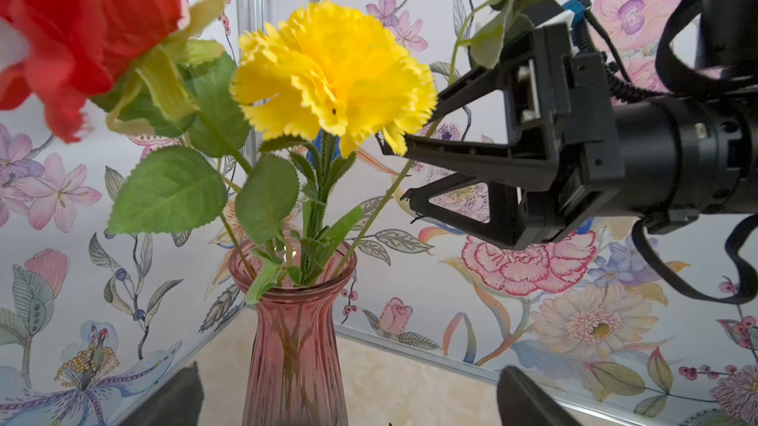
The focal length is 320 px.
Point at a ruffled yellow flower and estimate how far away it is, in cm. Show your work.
Pixel: (334, 76)
Endpoints: (242, 58), (435, 100)
Span in pixels = √((435 − 242)² + (100 − 58)²) = 198 px
Real span ≈ 7.1 cm
Distance = focal length × real span / span in pixels = 320 × 7.1 / 198 = 11.5 cm
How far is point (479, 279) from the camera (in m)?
0.471
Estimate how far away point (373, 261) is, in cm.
52.5
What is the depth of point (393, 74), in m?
0.109
